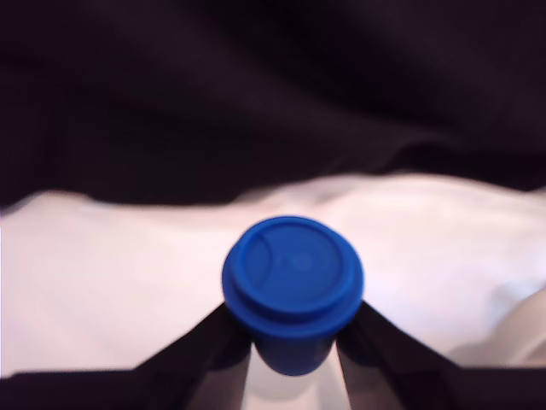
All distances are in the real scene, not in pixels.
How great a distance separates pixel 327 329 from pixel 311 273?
0.011 meters

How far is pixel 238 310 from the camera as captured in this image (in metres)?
0.078

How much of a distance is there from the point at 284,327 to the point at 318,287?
0.034 ft

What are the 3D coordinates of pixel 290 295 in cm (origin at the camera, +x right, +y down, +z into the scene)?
(0.3, 1.8, 7.7)

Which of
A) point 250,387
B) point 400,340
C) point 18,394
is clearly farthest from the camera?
point 250,387

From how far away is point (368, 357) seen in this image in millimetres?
87

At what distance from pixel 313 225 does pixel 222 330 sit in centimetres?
3.6

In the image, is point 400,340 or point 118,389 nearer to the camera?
point 118,389

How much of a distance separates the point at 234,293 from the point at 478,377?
46mm

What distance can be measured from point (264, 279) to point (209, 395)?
2.8 cm

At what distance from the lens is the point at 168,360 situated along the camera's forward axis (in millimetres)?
83

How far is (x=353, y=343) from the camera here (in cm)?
9.8

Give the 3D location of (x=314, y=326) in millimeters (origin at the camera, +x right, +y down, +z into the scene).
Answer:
(8, 24, 76)

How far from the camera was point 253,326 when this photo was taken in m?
0.076

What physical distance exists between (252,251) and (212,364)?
0.026 metres

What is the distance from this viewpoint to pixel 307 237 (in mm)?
87

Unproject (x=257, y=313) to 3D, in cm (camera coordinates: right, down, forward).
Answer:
(-0.4, 2.2, 7.7)

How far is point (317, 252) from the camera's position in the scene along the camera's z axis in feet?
0.276

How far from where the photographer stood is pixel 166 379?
0.064m

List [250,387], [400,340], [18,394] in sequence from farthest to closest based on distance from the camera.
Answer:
[250,387] → [400,340] → [18,394]

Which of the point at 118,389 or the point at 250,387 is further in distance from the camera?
the point at 250,387

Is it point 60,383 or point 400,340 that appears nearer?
point 60,383

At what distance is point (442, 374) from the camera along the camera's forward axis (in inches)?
2.25
